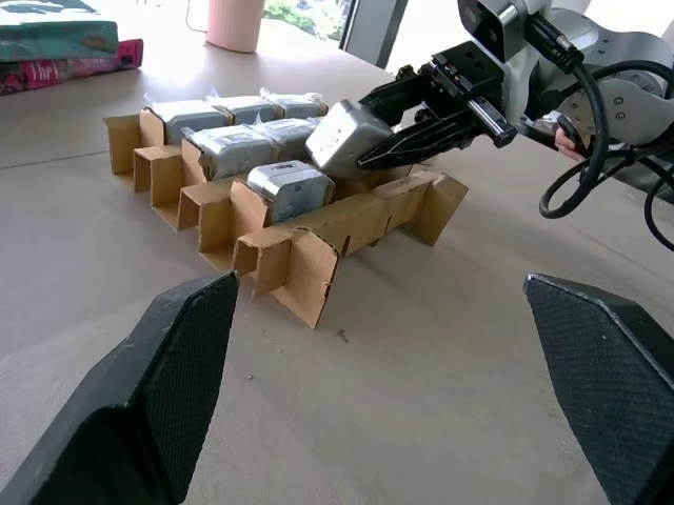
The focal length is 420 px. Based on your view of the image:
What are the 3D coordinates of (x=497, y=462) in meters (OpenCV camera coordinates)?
(0.066, 0.087, 0.171)

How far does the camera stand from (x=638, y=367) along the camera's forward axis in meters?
0.064

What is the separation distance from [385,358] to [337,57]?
63.5 centimetres

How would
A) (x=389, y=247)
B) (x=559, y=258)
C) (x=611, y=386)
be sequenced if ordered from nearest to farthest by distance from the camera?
(x=611, y=386) < (x=389, y=247) < (x=559, y=258)

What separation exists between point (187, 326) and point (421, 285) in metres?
0.199

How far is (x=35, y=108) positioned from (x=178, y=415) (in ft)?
1.026

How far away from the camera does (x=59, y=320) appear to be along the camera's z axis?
159 millimetres

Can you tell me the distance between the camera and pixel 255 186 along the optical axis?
0.213 m

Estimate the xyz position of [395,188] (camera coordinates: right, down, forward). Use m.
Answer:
(0.038, -0.043, 0.272)

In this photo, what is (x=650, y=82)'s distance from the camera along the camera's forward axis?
0.282 metres

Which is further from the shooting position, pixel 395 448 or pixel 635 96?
pixel 635 96

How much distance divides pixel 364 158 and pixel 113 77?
0.270 meters

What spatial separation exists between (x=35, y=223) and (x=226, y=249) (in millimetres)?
90

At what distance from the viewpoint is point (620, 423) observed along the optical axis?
0.068 m

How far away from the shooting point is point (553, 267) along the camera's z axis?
0.332 m

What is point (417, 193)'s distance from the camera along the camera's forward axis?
0.290 metres

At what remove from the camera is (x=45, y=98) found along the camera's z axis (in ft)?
0.996

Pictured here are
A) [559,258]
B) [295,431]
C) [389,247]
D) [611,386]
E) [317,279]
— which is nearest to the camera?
[611,386]

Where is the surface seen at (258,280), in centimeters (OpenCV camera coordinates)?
(-3.7, 1.2, 19.8)

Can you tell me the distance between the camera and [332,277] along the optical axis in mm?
191

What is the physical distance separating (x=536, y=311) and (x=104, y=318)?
157 mm

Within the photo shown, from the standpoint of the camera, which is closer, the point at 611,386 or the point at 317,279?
the point at 611,386

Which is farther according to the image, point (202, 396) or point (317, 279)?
point (317, 279)
